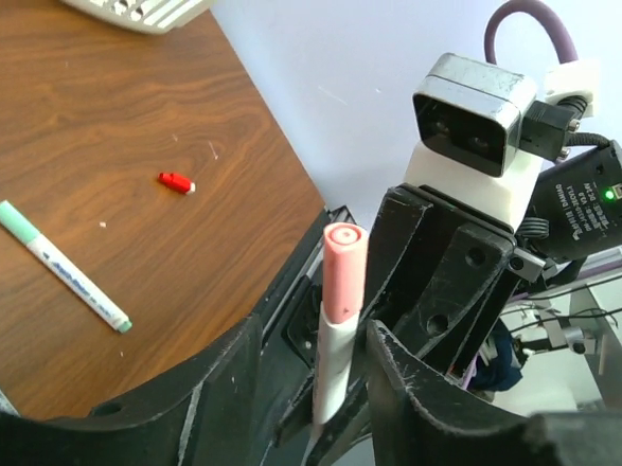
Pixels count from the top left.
Which side of the pink pen cap @ 344,258 needs a block so the white pen @ 5,214 can't slide sideways into it, left or right, from the camera's view?
Left
Which way should the white pen @ 5,214 slide to get farther from the centre of the photo, left or right?
Left
Does the pink pen cap @ 344,258 fail to be nearer the lens than the white pen @ 5,214?
No
Would the white pen @ 5,214 need a longer hook than the pink pen cap @ 344,258 to pull it in to the camera?
Yes
